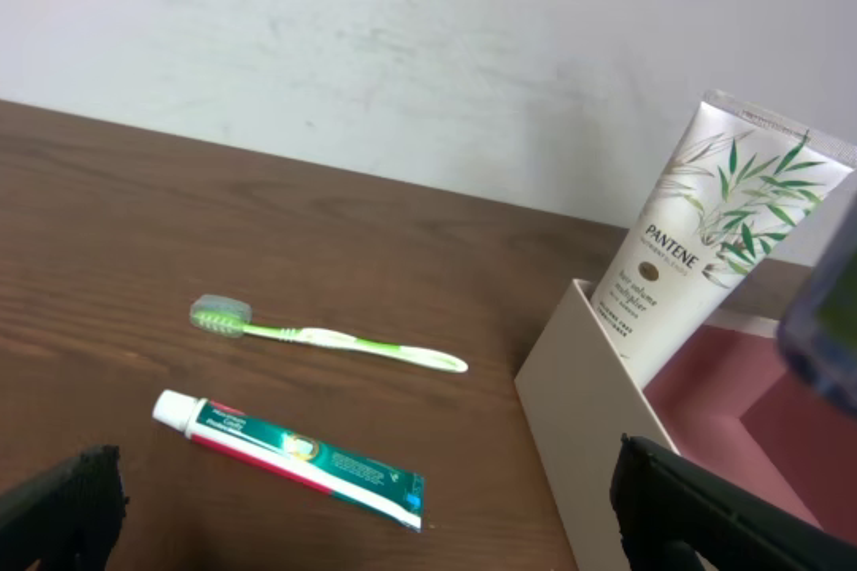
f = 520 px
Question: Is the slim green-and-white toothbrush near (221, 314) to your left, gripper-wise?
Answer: yes

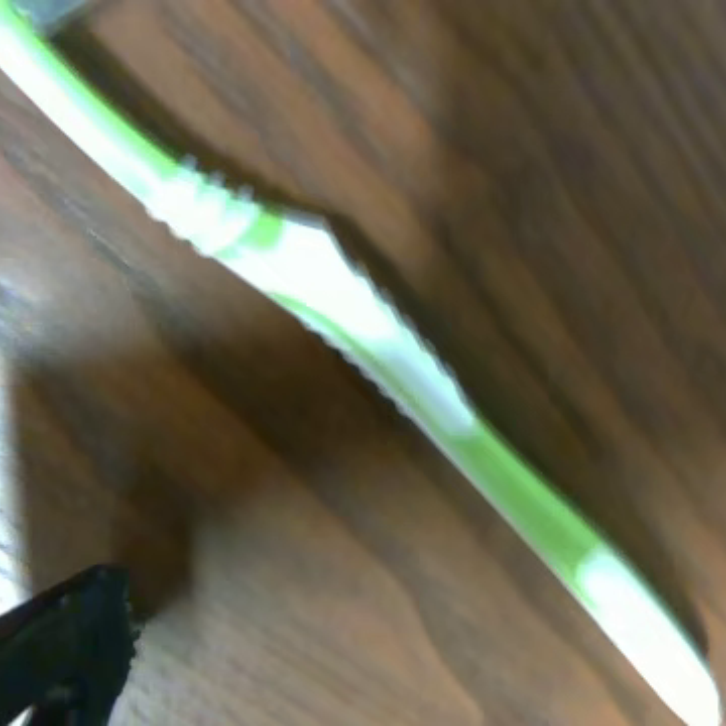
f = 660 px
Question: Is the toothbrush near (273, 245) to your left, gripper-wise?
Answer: yes

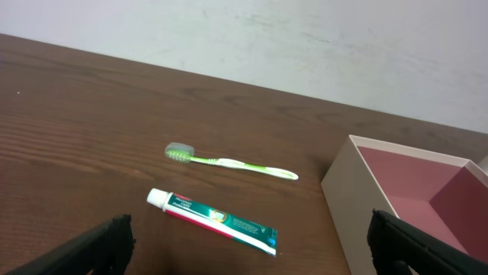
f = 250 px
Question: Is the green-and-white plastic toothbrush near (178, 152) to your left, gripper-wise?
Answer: yes

